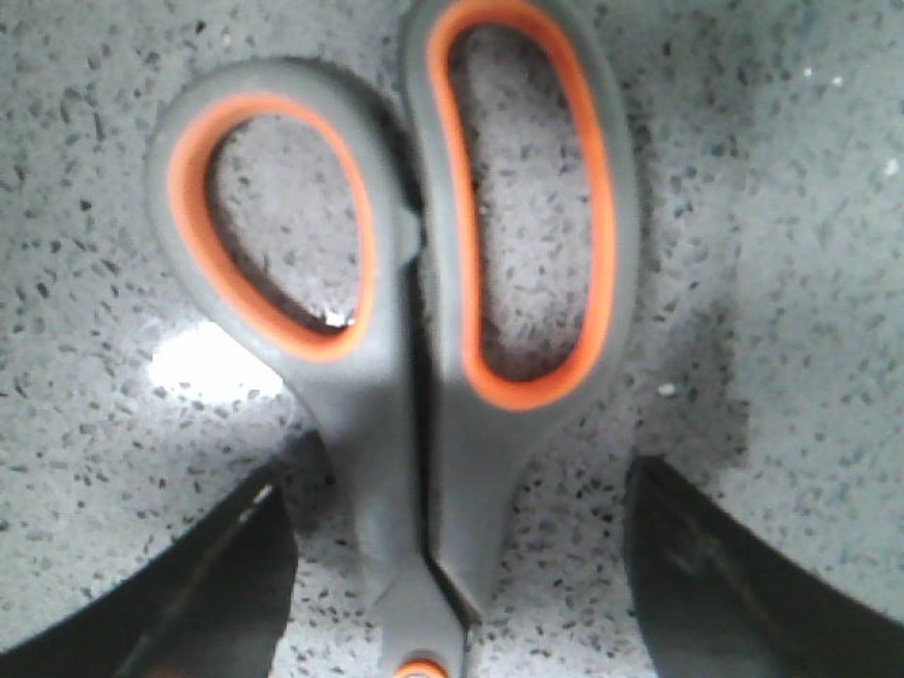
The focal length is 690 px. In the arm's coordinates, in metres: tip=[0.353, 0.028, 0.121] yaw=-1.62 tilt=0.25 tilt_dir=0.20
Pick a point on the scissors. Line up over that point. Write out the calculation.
Scissors: pixel (428, 480)
Spot straight below the gripper: (461, 508)
Error right in the picture ≈ -0.006 m
Error up in the picture ≈ 0.004 m
Picture right, in the arm's axes = (cos(yaw), sin(yaw)) = (cos(-1.62), sin(-1.62)) = (-0.049, -0.999)
Picture up, in the arm's axes = (-sin(yaw), cos(yaw)) = (0.999, -0.049)
Move = error right × picture right + error up × picture up = -0.006 × (-0.049, -0.999) + 0.004 × (0.999, -0.049) = (0.004, 0.006) m
Target = tip + move = (0.353, 0.028) + (0.004, 0.006) = (0.357, 0.034) m
Distance to move = √(0.004² + 0.006²) = 0.007 m
Lined up before moving (within 0.02 m)? 0.007 < 0.02, so yes
